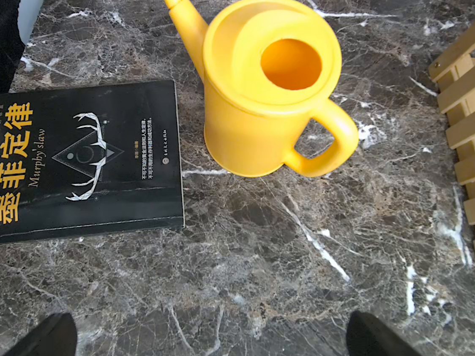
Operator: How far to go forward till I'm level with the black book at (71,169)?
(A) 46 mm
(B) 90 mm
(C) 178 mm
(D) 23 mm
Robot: (C) 178 mm
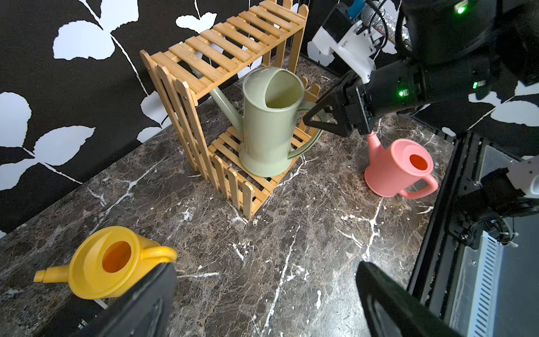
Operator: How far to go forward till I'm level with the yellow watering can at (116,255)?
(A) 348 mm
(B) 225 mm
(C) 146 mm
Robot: (C) 146 mm
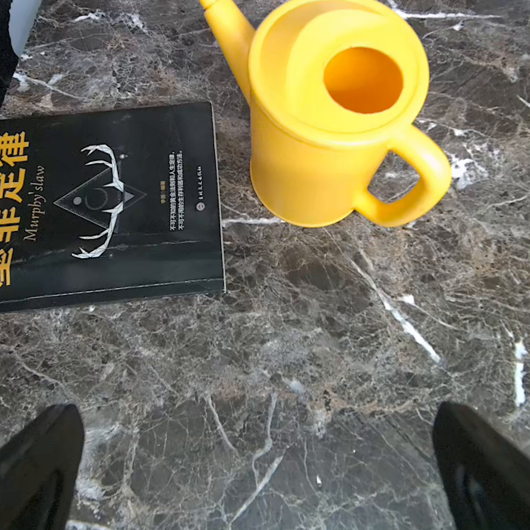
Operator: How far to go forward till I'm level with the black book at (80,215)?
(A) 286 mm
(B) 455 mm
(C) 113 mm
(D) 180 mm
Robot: (D) 180 mm
